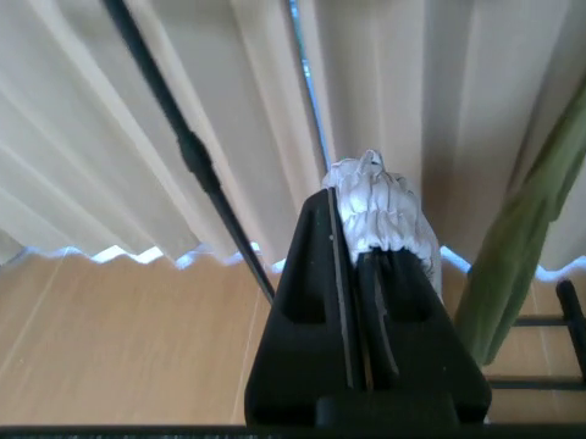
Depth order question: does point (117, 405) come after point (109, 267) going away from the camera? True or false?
False

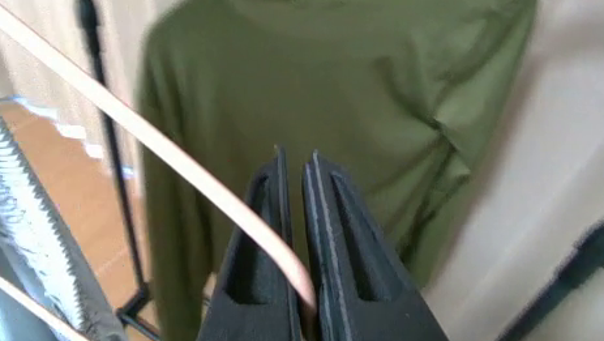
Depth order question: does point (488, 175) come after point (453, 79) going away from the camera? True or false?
True

